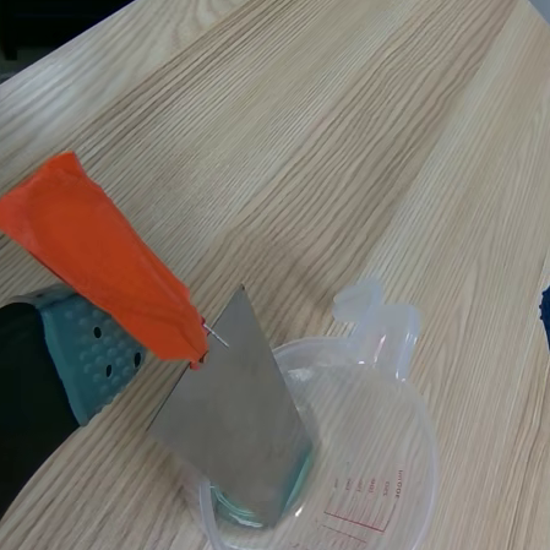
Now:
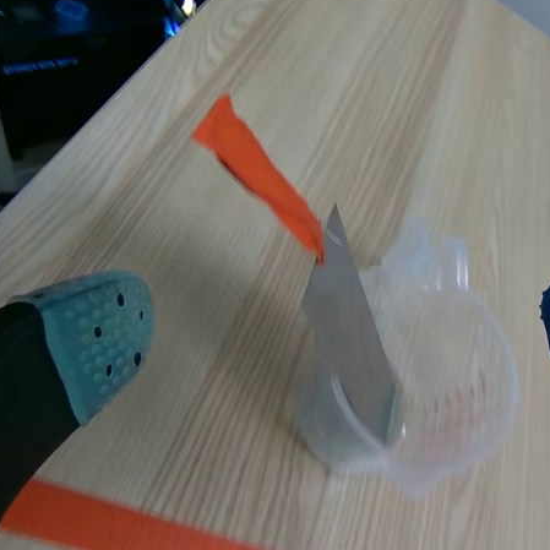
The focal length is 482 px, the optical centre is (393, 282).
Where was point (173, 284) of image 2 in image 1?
hidden
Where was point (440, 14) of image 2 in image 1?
[478, 21]
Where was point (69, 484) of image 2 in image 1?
out of view
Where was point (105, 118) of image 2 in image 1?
[49, 67]
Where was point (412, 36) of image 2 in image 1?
[440, 40]
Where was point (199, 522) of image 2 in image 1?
out of view
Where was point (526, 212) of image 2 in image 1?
[513, 264]
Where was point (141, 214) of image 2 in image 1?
hidden
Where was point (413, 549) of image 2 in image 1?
out of view
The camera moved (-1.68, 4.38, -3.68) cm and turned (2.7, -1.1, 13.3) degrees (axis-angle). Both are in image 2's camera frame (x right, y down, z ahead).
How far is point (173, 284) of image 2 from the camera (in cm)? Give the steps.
Match in image 1: hidden, so can't triangulate
Estimated depth ~ 26.0 cm
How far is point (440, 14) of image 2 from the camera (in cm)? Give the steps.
Match in image 1: (478, 21)
Lens distortion: small
Corrected for the turn = (478, 21) rotated by (-2.7, 1.1, -13.3) degrees = (427, 36)
Parallax in y = 36 - 14 = 22 px
Pixels from centre = 36 - 282 = -246 px
Depth = (focal length * move down - pixels from centre * move ahead) / parallax = (482 * 4.38 - (-246) * (-3.68)) / 22 = (2111.16 - 905.28) / 22 = 1205.88 / 22 = 54.8 cm
